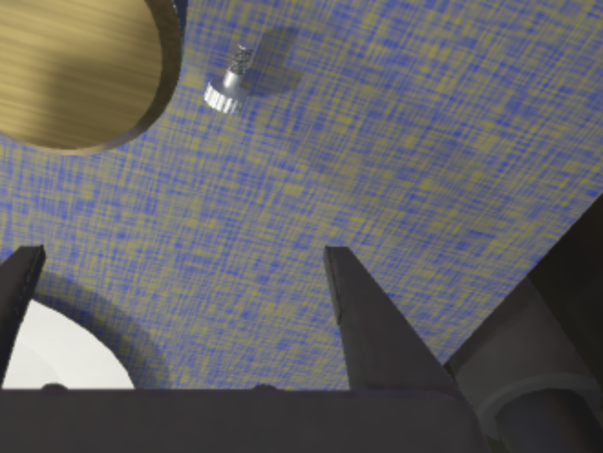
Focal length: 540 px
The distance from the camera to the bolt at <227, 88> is 0.239 m.
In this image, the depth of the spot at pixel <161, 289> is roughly 0.333 m.
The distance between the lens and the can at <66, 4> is 0.095 m.
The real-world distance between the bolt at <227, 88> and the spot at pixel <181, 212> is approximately 0.086 m.
